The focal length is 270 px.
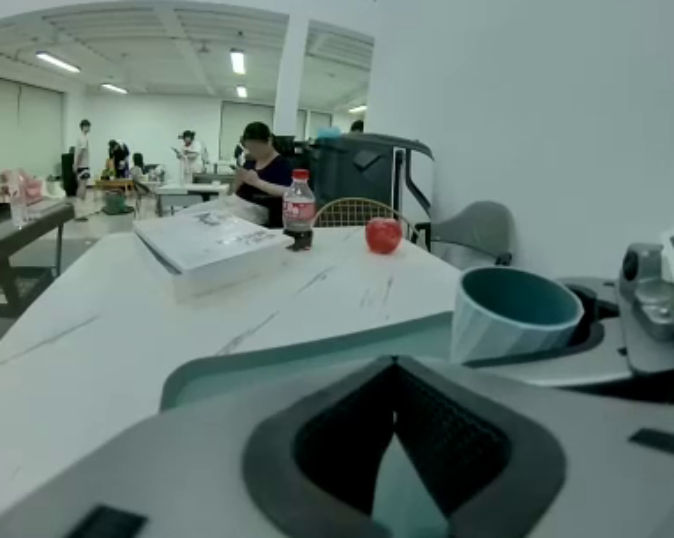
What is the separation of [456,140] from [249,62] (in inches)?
158.95

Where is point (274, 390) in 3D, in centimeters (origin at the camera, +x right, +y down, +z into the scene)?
(-2.3, 4.3, 9.3)

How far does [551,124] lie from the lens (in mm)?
853

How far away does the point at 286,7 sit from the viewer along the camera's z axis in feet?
6.26

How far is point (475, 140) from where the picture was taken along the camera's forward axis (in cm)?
128.2

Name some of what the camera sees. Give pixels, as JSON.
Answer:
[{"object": "cup", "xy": [521, 311]}]

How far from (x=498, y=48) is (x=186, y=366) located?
5.963 feet

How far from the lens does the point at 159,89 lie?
4.25m

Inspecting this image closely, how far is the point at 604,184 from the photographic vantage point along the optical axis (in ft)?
2.30

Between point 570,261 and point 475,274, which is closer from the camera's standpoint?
point 475,274

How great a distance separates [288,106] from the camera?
2389 millimetres

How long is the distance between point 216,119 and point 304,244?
5.74m

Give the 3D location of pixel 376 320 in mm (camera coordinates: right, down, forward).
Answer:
(49, 66, 340)

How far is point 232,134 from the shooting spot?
4.89 m

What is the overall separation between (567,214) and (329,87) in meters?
4.74

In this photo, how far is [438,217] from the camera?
166.0 centimetres

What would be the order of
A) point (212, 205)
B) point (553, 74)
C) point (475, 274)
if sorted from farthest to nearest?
point (212, 205) → point (553, 74) → point (475, 274)

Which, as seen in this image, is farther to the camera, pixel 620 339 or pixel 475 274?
pixel 475 274
